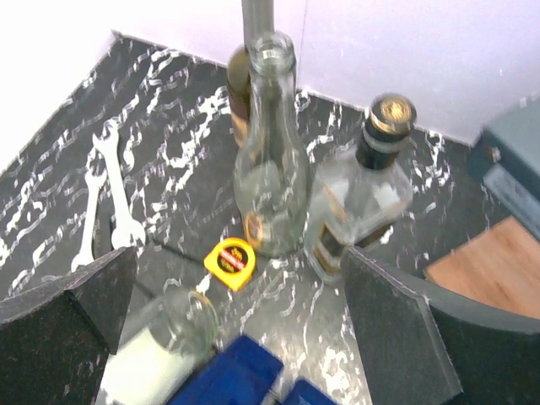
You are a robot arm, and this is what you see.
width check, the yellow tape measure vs 9 cm: is it wider
A. Yes
B. No
B

Please determine how far apart the wooden board at (x=501, y=270) and the yellow tape measure at (x=230, y=259) are.
A. 73 cm
B. 33 cm
B

Depth estimate for the yellow tape measure, please.
A. 13 cm
B. 46 cm
C. 25 cm
B

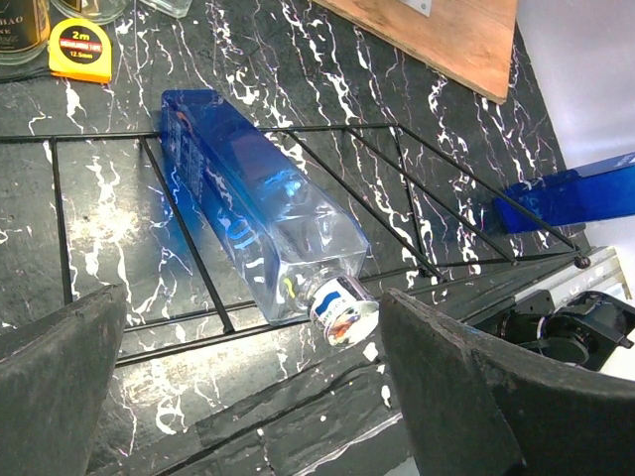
width check, the laid bottle at (x=292, y=240) vs 20 cm: is it wider
A. Yes
B. No
B

Please determine how far apart the yellow tape measure at (x=79, y=42) and the laid bottle at (x=292, y=240) are.
A. 16 cm
B. 32 cm
B

Depth estimate for the laid bottle at (x=292, y=240), please.
A. 6 cm
B. 3 cm
C. 24 cm
D. 12 cm
C

